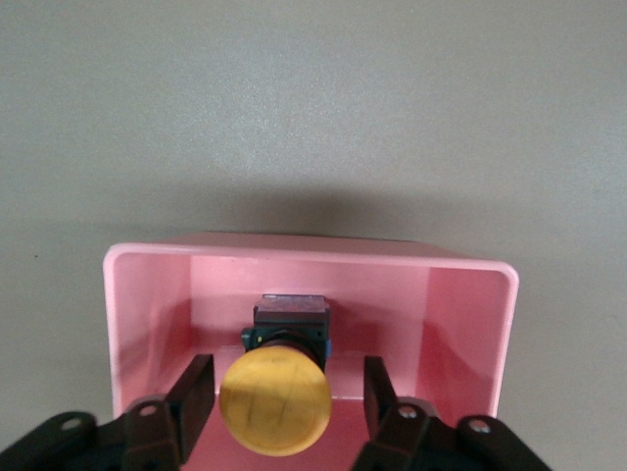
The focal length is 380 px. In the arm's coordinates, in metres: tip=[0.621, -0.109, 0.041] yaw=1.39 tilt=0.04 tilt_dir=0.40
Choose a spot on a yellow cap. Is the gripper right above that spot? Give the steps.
Yellow cap: at (275, 413)
Going straight down, the gripper lands at: (290, 375)
Error right in the picture: about -0.003 m
Error up in the picture: about 0.007 m (measured in the arm's xy plane; from this camera angle, the point appears below the landing spot)
Picture right, in the arm's axes = (cos(yaw), sin(yaw)) = (cos(1.39), sin(1.39)) = (0.180, 0.984)
Picture up, in the arm's axes = (-sin(yaw), cos(yaw)) = (-0.984, 0.180)
Move = error right * picture right + error up * picture up = -0.003 * (0.180, 0.984) + 0.007 * (-0.984, 0.180) = (-0.007, -0.002) m
Target = tip + move = (0.621, -0.109) + (-0.007, -0.002) = (0.614, -0.111) m
Distance to move = sqrt((-0.007)^2 + (-0.002)^2) = 0.007 m
Lined up (within 0.02 m)? 0.007 < 0.02, so yes
